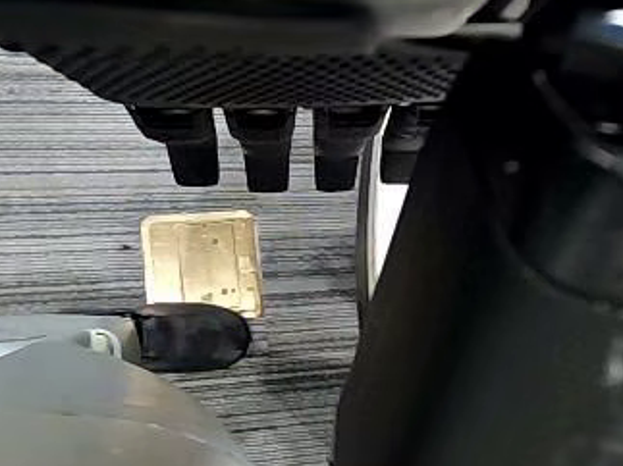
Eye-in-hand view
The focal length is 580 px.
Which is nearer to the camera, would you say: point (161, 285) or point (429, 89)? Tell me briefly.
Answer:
Pretty sure it's point (429, 89).
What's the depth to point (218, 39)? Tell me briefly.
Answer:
Maybe 0.063 m.
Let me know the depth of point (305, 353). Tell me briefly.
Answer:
I'd say 0.602 m.
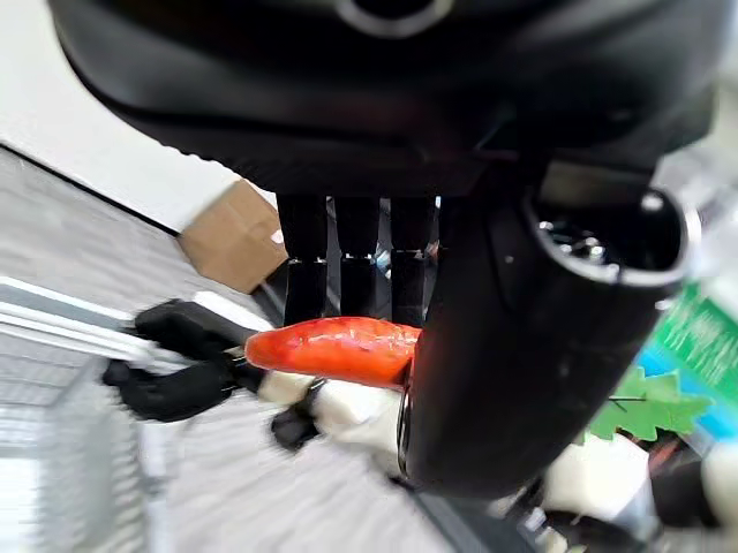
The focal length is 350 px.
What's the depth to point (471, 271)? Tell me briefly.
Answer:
Maybe 0.062 m.
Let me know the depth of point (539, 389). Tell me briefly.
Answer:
I'd say 0.062 m.
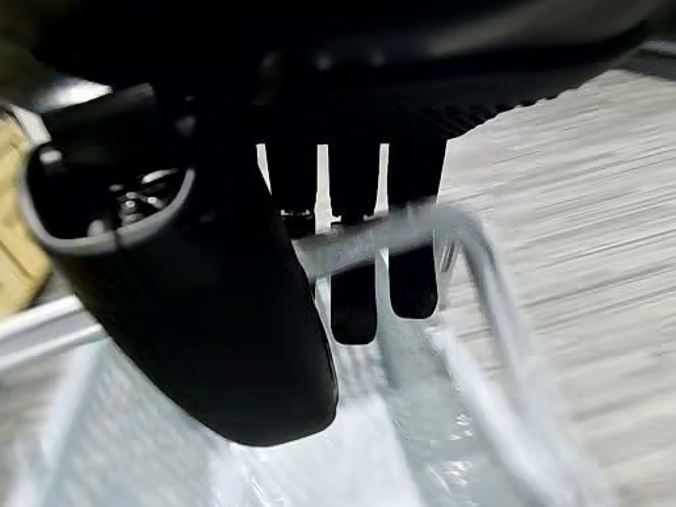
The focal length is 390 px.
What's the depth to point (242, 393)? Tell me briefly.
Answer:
Maybe 0.074 m.
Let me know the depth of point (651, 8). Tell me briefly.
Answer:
I'd say 0.065 m.
